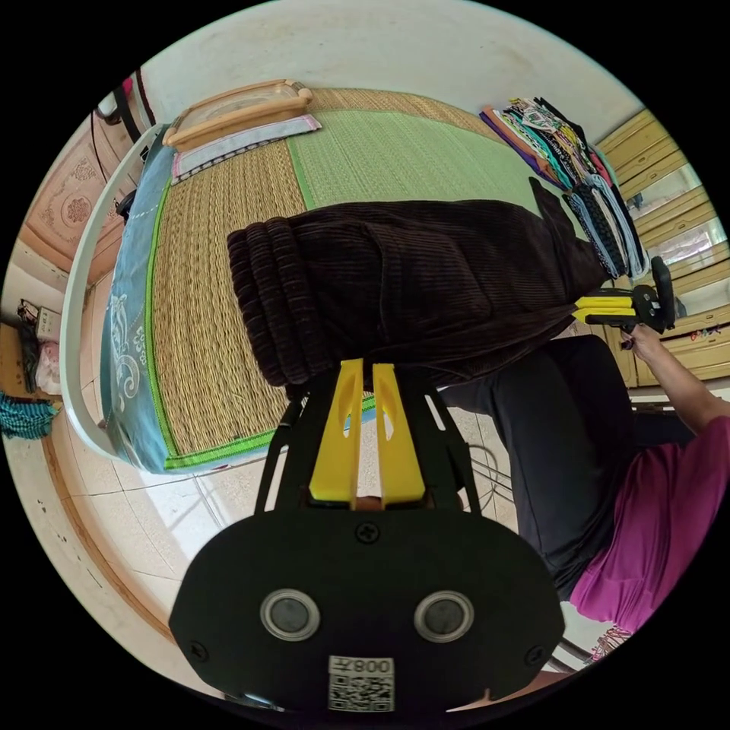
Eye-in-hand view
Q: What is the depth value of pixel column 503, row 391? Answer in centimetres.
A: 35.7 centimetres
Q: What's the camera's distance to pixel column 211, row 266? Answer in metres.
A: 0.228 metres
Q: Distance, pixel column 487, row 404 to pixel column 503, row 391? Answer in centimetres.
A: 4.6 centimetres
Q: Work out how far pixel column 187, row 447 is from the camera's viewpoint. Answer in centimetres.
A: 19.6 centimetres
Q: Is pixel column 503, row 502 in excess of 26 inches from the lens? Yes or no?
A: yes
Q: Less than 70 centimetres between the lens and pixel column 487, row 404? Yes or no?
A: yes
